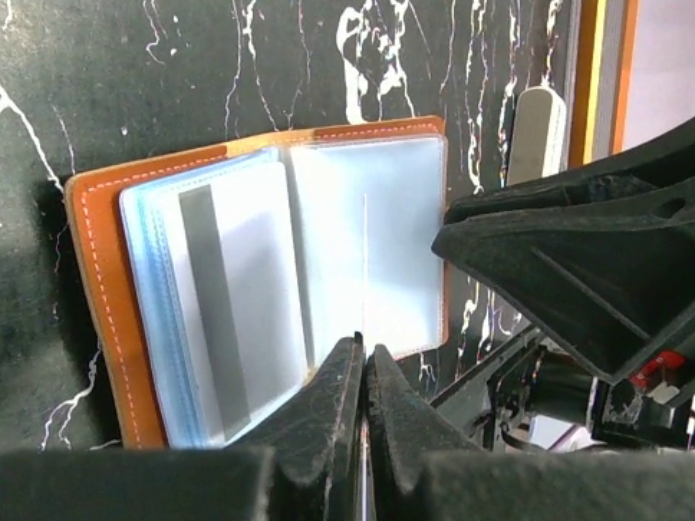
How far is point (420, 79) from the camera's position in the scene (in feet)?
0.956

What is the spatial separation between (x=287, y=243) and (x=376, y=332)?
0.172 ft

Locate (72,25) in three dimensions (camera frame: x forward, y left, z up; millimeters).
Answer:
(145, 69, 59)

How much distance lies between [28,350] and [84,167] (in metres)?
0.050

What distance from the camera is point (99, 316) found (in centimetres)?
14.8

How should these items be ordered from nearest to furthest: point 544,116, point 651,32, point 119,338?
point 119,338
point 544,116
point 651,32

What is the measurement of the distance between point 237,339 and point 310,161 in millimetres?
68

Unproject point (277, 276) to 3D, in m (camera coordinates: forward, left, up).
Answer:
(0.201, 0.024, -0.006)

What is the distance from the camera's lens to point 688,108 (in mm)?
632

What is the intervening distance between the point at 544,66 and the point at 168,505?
0.488m

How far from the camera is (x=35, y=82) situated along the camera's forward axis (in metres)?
0.139

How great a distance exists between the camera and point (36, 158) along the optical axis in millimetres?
141

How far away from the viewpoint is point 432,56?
30.0 cm

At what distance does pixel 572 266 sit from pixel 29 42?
0.167m

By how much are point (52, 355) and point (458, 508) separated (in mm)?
146

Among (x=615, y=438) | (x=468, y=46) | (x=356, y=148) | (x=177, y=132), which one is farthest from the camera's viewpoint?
(x=615, y=438)

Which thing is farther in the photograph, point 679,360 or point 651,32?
point 651,32

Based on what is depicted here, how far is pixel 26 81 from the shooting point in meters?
0.138

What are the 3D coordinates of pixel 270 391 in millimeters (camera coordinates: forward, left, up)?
(204, 28, -48)

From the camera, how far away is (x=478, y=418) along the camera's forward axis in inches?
17.18

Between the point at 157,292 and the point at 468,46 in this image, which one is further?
the point at 468,46

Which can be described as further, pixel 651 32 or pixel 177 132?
pixel 651 32

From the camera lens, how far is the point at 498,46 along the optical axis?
1.221 ft
